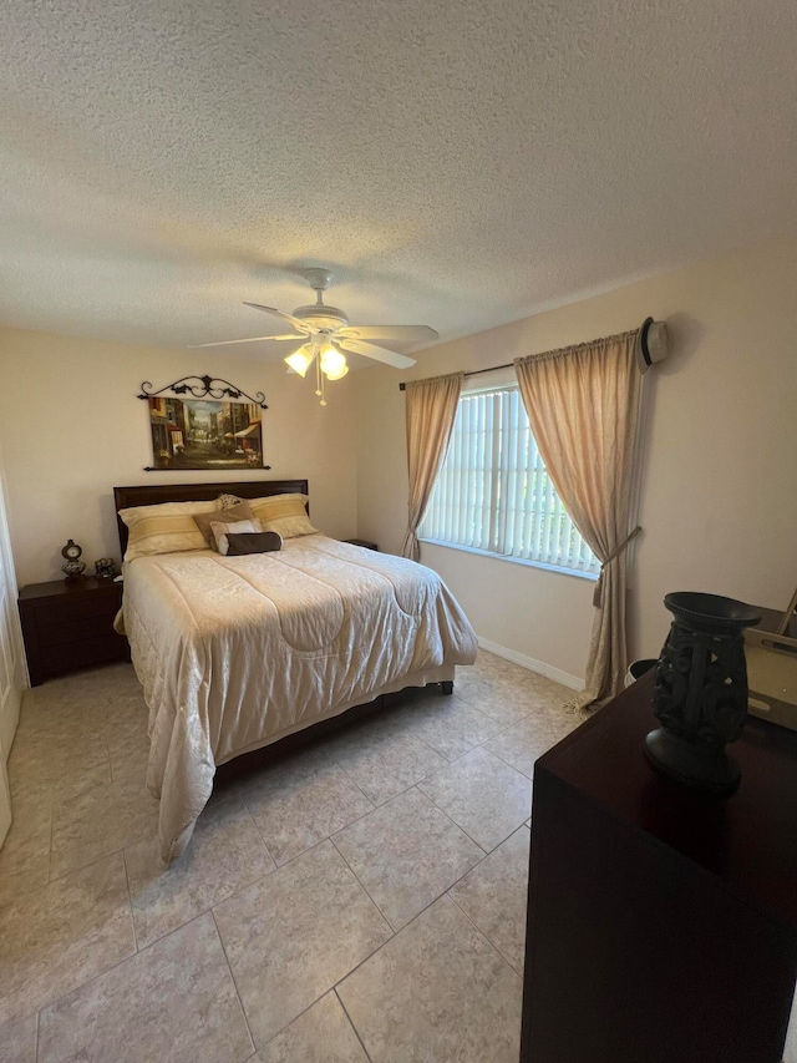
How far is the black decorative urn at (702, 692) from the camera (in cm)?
77.4
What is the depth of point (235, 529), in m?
3.283
